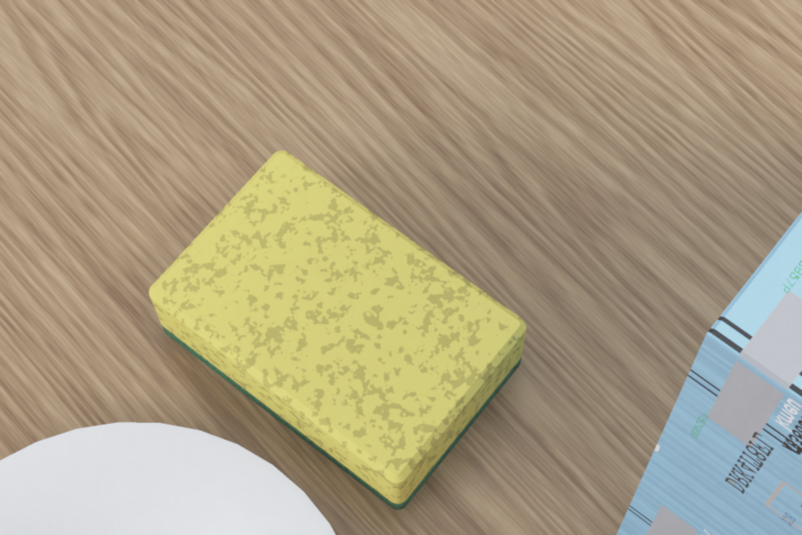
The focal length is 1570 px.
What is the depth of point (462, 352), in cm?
46.4
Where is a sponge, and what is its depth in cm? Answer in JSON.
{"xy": [339, 327], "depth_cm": 46.7}
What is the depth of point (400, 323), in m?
0.468
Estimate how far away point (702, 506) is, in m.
0.350
